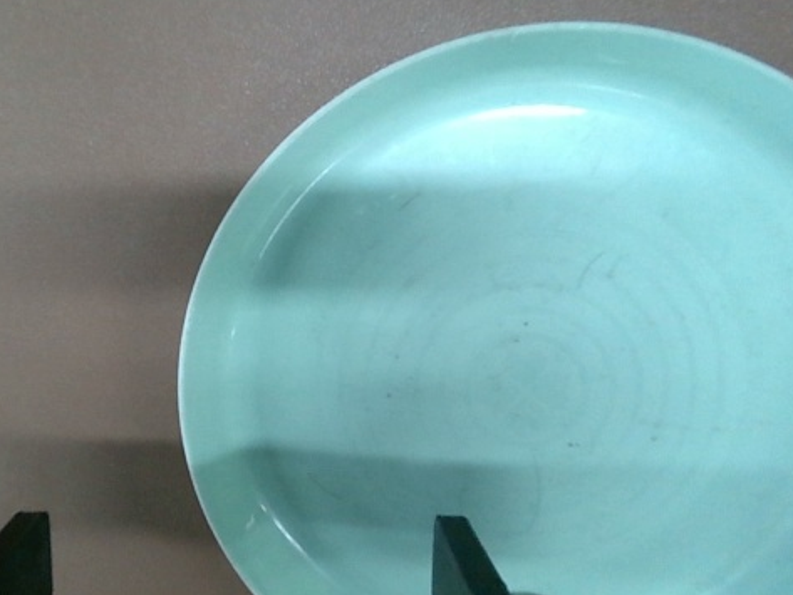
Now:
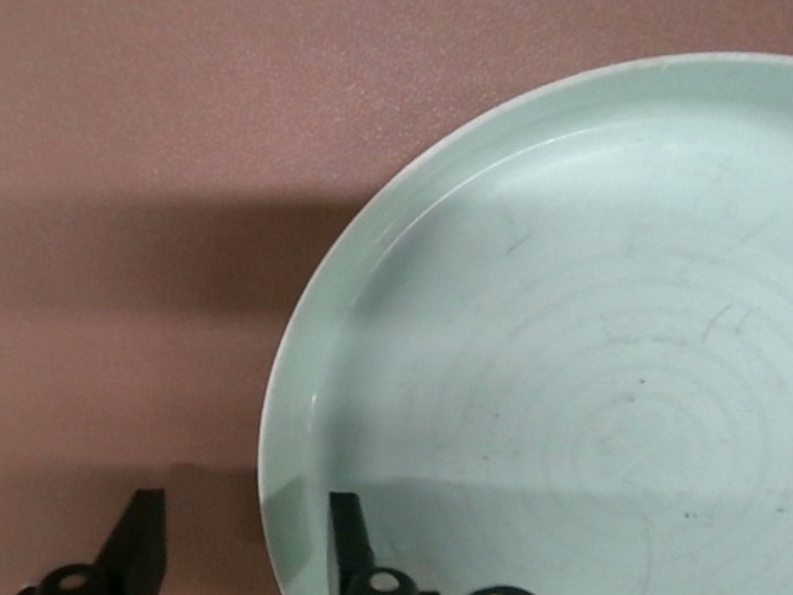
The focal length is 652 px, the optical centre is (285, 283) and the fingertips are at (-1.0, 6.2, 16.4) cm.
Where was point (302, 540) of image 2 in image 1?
[240, 501]
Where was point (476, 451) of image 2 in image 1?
[381, 390]
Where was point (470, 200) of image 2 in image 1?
[364, 161]
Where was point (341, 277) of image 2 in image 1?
[247, 236]
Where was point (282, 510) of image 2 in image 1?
[213, 475]
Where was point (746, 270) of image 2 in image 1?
[615, 220]
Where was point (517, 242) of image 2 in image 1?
[409, 198]
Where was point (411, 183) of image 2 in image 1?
[306, 146]
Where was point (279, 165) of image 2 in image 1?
[197, 134]
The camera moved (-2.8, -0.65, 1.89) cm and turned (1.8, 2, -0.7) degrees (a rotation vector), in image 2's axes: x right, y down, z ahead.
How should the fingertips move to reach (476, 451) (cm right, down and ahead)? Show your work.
Same point in image 1: (381, 390)
Lens distortion: small
Without the rotation = (381, 390) rotated by (-1.8, -2, 0.7) degrees = (357, 412)
Shift in x = 357 - 476 = -119 px
Pixels from centre = 357 - 285 = 72 px
Depth = (focal length * move right - pixels from centre * move ahead) / shift = (652 * (-2.8) - 72 * 1.89) / (-119) = (-1825.6 - 136.08) / (-119) = -1961.68 / (-119) = 16.5 cm
Right of the camera = (x - centre x) * depth / focal length = (476 - 285) * 16.5 / 652 = 4.8 cm
Down from the camera = (y - centre y) * depth / focal length = (451 - 283) * 16.5 / 652 = 4.3 cm
Offset = (right, down, depth) - fingertips = (4.8, 4.3, 16.5) - (-1.0, 6.2, 16.4) = (5.8, -1.9, 0.1) cm
Between the fingers? no
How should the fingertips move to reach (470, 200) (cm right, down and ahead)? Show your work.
Same point in image 1: (364, 161)
Lens distortion: small
Without the rotation = (364, 161) rotated by (-1.8, -2, 0.7) degrees = (342, 183)
Shift in x = 342 - 470 = -128 px
Pixels from centre = 342 - 285 = 57 px
Depth = (focal length * move right - pixels from centre * move ahead) / shift = (652 * (-2.8) - 57 * 1.89) / (-128) = (-1825.6 - 107.73) / (-128) = -1933.33 / (-128) = 15.1 cm
Right of the camera = (x - centre x) * depth / focal length = (470 - 285) * 15.1 / 652 = 4.3 cm
Down from the camera = (y - centre y) * depth / focal length = (200 - 283) * 15.1 / 652 = -1.9 cm
Offset = (right, down, depth) - fingertips = (4.3, -1.9, 15.1) - (-1.0, 6.2, 16.4) = (5.3, -8.1, -1.3) cm
Between the fingers? no
